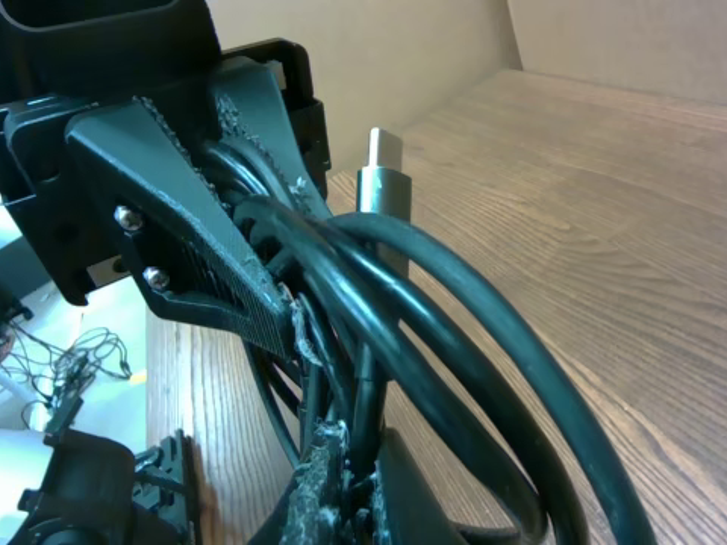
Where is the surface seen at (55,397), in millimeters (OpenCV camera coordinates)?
(-1530, 621, 2451)

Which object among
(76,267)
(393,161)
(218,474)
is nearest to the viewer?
(393,161)

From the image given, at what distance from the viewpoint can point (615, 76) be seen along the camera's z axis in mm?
718

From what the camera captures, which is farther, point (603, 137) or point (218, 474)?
point (603, 137)

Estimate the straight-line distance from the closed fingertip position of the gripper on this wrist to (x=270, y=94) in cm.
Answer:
9.7

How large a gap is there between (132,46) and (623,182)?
56.3 cm

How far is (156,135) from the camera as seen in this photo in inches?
4.77

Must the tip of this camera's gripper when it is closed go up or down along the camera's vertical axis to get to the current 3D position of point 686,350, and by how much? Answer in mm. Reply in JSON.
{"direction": "down", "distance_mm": 28}

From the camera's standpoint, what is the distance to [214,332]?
0.706 m

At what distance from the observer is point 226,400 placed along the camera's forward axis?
0.584 m

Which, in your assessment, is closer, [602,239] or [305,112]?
[305,112]

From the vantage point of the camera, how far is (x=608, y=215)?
1.750 feet

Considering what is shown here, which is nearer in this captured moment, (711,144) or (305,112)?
(305,112)

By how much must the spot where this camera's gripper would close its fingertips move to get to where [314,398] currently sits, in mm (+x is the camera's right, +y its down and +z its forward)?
(-11, -9, 5)

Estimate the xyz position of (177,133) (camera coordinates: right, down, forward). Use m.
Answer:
(-0.053, -0.039, 0.140)

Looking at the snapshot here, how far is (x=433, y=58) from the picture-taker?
91.1 cm

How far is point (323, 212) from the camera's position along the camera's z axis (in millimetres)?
113

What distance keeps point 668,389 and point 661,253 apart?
15.4 centimetres

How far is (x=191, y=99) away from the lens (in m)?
0.138

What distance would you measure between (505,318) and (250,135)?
81 millimetres

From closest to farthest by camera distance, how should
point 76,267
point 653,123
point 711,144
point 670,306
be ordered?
point 76,267 < point 670,306 < point 711,144 < point 653,123

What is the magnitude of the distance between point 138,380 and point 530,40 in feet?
7.155

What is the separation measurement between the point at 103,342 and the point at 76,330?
1.478 ft

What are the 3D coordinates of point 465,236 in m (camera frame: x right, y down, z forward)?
(0.128, -0.045, 0.615)

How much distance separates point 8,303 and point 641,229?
4.079 meters

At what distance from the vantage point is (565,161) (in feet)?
2.103

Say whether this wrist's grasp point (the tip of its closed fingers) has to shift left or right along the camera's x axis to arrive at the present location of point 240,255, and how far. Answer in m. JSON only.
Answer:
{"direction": "left", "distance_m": 0.028}
